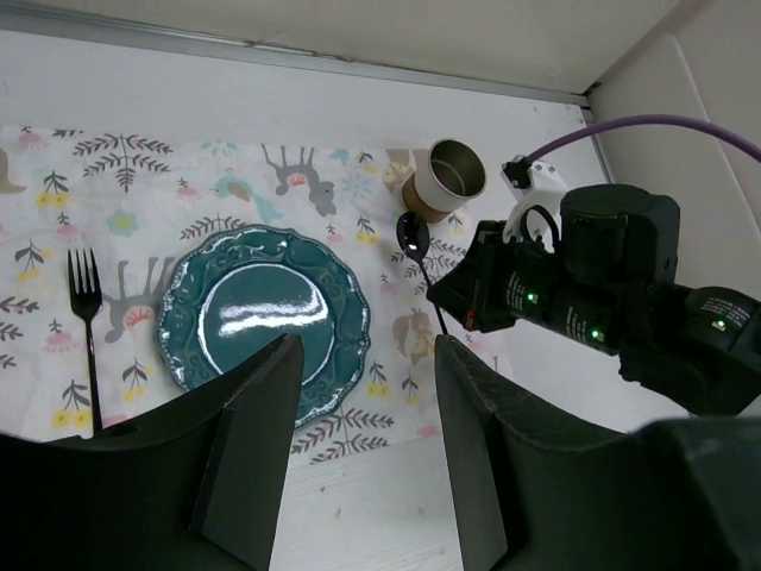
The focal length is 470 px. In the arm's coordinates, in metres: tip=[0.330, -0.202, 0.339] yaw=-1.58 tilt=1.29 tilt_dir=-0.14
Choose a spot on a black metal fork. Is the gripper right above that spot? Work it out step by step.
Black metal fork: pixel (86, 294)
Where the gripper would land: (233, 428)
Offset right in the picture ≈ -0.138 m
Offset up in the picture ≈ 0.108 m
Picture right, in the arm's axes = (cos(yaw), sin(yaw)) = (cos(-1.58), sin(-1.58)) = (-0.009, -1.000)
Picture up, in the arm's axes = (-sin(yaw), cos(yaw)) = (1.000, -0.009)
Move = offset right × picture right + offset up × picture up = -0.138 × (-0.009, -1.000) + 0.108 × (1.000, -0.009) = (0.109, 0.137) m
New position = tip + move = (0.330, -0.202) + (0.109, 0.137) = (0.439, -0.065) m
Distance to move = √(0.109² + 0.137²) = 0.175 m
Lined up (within 0.02 m)? 0.175 ≥ 0.02, so no
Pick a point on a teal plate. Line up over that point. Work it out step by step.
Teal plate: pixel (257, 284)
Where the gripper would land: (233, 428)
Offset right in the picture ≈ 0.008 m
Offset up in the picture ≈ 0.139 m
Picture right, in the arm's axes = (cos(yaw), sin(yaw)) = (cos(-1.58), sin(-1.58)) = (-0.009, -1.000)
Picture up, in the arm's axes = (-sin(yaw), cos(yaw)) = (1.000, -0.009)
Move = offset right × picture right + offset up × picture up = 0.008 × (-0.009, -1.000) + 0.139 × (1.000, -0.009) = (0.139, -0.009) m
New position = tip + move = (0.330, -0.202) + (0.139, -0.009) = (0.469, -0.211) m
Distance to move = √(0.139² + (-0.009)²) = 0.139 m
Already lined up (within 0.02 m)? 0.139 ≥ 0.02, so no
